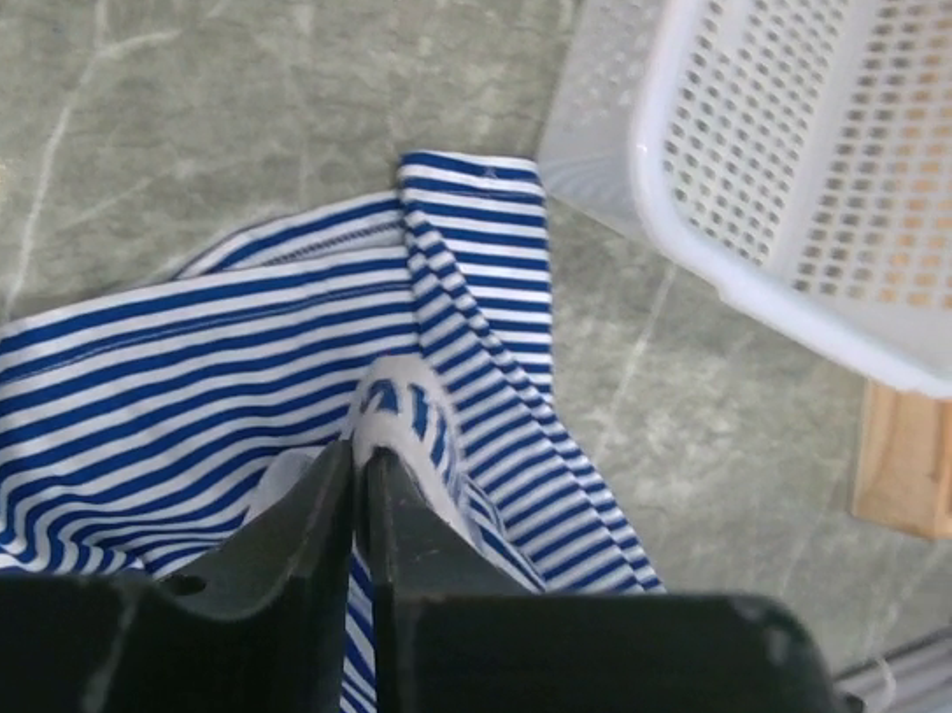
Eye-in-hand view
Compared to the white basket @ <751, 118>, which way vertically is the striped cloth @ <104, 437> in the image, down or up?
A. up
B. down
B
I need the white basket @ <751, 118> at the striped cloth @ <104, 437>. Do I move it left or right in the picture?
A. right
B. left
B
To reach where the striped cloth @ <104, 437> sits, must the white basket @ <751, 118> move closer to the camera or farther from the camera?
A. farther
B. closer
B
